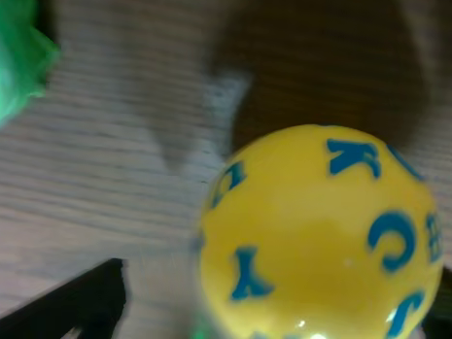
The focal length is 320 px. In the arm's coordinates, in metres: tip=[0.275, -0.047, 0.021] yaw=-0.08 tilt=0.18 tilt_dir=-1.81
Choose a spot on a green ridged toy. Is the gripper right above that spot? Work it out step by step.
Green ridged toy: pixel (5, 55)
Spot straight below the gripper: (266, 196)
Error right in the image: about -0.060 m
Error up in the image: about 0.061 m
Image right, in the arm's axes = (cos(yaw), sin(yaw)) = (cos(-0.08), sin(-0.08)) = (0.997, -0.080)
Image up, in the arm's axes = (-sin(yaw), cos(yaw)) = (0.080, 0.997)
Move = error right * image right + error up * image up = -0.060 * (0.997, -0.080) + 0.061 * (0.080, 0.997) = (-0.055, 0.066) m
Goal = tip + move = (0.275, -0.047) + (-0.055, 0.066) = (0.220, 0.019) m
Length of the move = sqrt((-0.055)^2 + 0.066^2) = 0.086 m
Lined up (within 0.02 m)? 0.086 >= 0.02, so no
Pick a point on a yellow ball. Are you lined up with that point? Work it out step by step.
Yellow ball: pixel (320, 266)
Spot straight below the gripper: (266, 196)
Error right in the image: about 0.012 m
Error up in the image: about 0.030 m (measured parallel to the ground, though from here the point appears below the landing spot)
Image right, in the arm's axes = (cos(yaw), sin(yaw)) = (cos(-0.08), sin(-0.08)) = (0.997, -0.080)
Image up, in the arm's axes = (-sin(yaw), cos(yaw)) = (0.080, 0.997)
Move = error right * image right + error up * image up = 0.012 * (0.997, -0.080) + 0.030 * (0.080, 0.997) = (0.014, 0.029) m
Goal = tip + move = (0.275, -0.047) + (0.014, 0.029) = (0.289, -0.018) m
Length of the move = sqrt(0.014^2 + 0.029^2) = 0.032 m
Lined up (within 0.02 m)? 0.032 >= 0.02, so no
